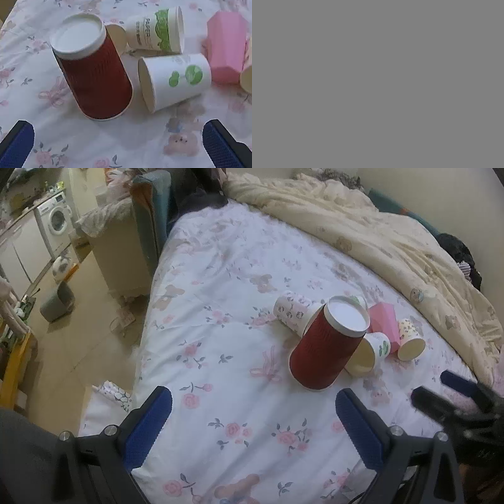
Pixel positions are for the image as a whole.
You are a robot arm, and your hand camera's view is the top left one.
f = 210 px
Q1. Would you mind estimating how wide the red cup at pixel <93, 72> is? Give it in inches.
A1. About 2.5 in.

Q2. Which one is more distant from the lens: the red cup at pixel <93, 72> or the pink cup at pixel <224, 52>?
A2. The pink cup.

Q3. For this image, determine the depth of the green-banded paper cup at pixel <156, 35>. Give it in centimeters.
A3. About 28.7 cm.

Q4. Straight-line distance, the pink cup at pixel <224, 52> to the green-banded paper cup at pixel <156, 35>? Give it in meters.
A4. About 0.099 m.

